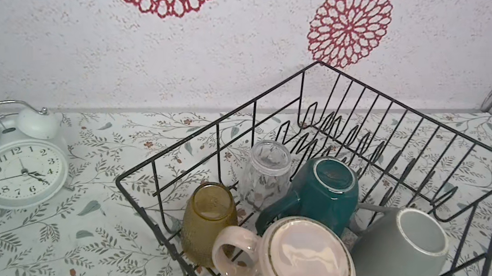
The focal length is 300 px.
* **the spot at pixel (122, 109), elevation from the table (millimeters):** 0
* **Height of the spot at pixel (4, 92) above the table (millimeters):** 41
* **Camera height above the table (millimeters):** 381
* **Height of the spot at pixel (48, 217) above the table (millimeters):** 0
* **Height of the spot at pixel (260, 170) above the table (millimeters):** 98
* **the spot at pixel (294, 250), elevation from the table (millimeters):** 140
